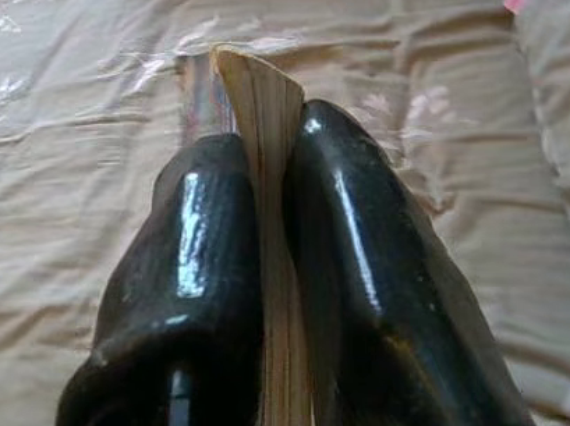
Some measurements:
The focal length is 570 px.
Query: Is it the case that the spot at pixel (x=516, y=196) lies farther from the camera than the spot at pixel (x=13, y=54)?
Result: No
Query: Please tell me the depth of the spot at pixel (x=46, y=295) as seen from the camera. No need to be exact.
Result: Roughly 47 cm
Query: Depth reading at the spot at pixel (x=255, y=128)? No need to be exact.
Result: Roughly 9 cm
Query: If I'm looking through this camera, how far away is the spot at pixel (x=48, y=81)? No need to be exact.
Result: Roughly 65 cm
Query: Give an estimate of the distance between the spot at pixel (x=114, y=106) and the spot at pixel (x=13, y=54). No need to be exact.
Result: Roughly 20 cm
Query: Which one is more distant from the lens: the spot at pixel (x=551, y=42) or the spot at pixel (x=114, y=106)?
Result: The spot at pixel (x=114, y=106)
